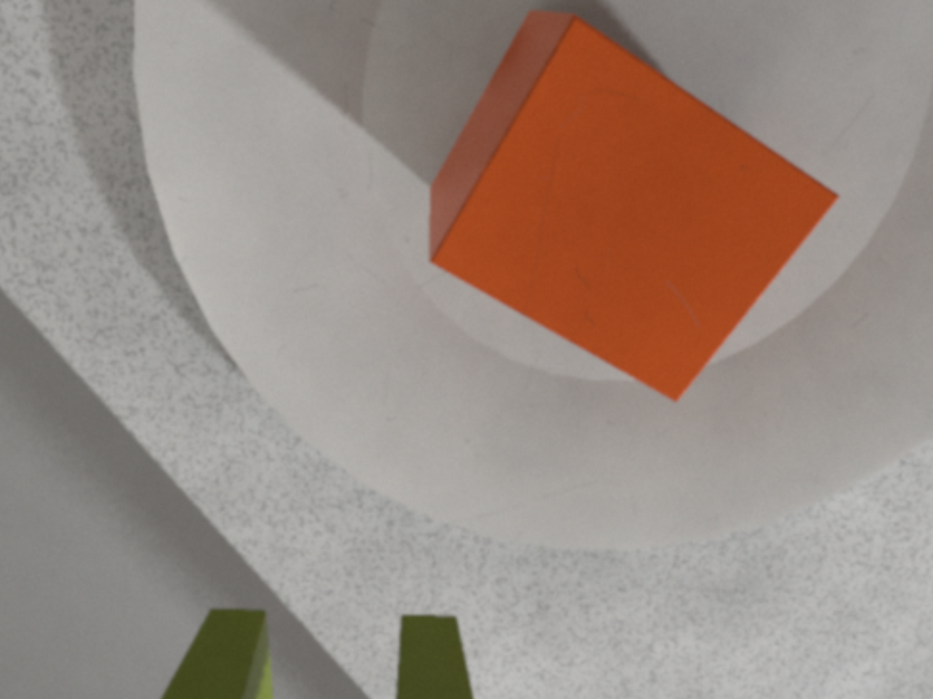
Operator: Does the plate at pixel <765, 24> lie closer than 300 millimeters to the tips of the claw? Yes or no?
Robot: Yes.
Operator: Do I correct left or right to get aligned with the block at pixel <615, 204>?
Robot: Right.
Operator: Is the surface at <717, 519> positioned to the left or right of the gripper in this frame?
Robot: Right.
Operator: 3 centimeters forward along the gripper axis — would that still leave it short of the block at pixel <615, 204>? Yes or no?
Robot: Yes.
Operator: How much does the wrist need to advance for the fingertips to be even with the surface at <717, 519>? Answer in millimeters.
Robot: 126 millimeters.
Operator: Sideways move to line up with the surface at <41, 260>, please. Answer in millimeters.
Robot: Left by 94 millimeters.
